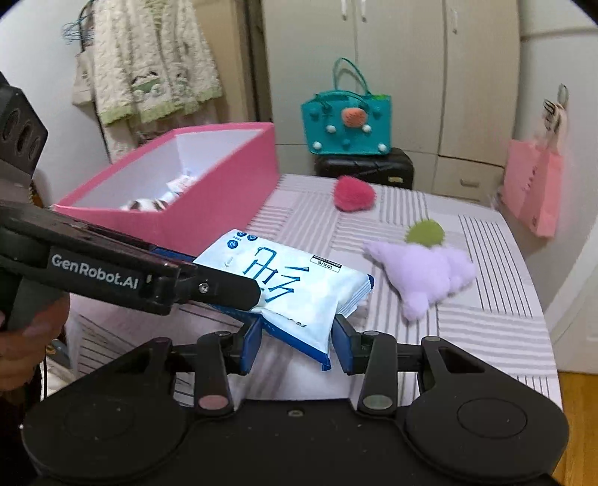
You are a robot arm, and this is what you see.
From the viewpoint of this photo, the spot at (529,193) is 65 centimeters away.
The spot at (237,112) is at a depth of 117 centimeters.
The nearer to the camera, of the spot at (342,40) and the spot at (440,231), is the spot at (440,231).
The actual distance between the spot at (342,40) and the spot at (301,261) is close to 104 centimeters.
The spot at (301,261) sits 18 centimeters from the camera.
Measured from the camera, the spot at (129,104) is 71 centimeters away.
The z-distance from the camera to the spot at (185,365) is 9 centimeters.
